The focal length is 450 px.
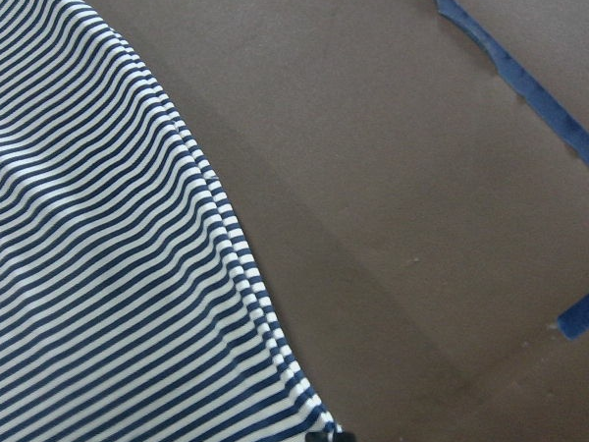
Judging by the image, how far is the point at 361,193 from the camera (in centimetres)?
20.8

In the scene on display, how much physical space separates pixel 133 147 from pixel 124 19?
0.083 m

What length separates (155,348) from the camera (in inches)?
7.84

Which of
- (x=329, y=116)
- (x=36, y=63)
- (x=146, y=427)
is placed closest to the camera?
(x=146, y=427)

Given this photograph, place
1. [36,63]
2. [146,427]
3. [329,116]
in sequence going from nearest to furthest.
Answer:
[146,427], [329,116], [36,63]

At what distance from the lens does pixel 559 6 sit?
21.1 cm

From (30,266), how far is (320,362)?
0.474ft

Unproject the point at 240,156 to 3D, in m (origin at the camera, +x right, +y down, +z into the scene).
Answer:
(-0.027, -0.031, 0.221)

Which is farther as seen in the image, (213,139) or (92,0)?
(92,0)

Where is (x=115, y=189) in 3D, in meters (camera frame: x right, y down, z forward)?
(-0.086, -0.015, 0.218)

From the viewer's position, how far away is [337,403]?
192 millimetres

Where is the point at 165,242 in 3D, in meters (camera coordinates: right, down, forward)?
(-0.059, 0.010, 0.206)

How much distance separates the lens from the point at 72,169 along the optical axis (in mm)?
226

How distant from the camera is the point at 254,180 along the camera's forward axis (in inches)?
8.55

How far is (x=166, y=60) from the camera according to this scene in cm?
23.8

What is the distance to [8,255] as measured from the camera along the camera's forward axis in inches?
8.68

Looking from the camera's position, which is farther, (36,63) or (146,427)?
(36,63)

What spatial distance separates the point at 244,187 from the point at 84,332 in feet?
0.322

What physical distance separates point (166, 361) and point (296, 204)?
0.295 feet

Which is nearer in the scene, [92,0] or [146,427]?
[146,427]

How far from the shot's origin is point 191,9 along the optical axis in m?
0.242

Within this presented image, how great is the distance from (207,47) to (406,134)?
0.113 metres

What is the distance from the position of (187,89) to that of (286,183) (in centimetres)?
7.4
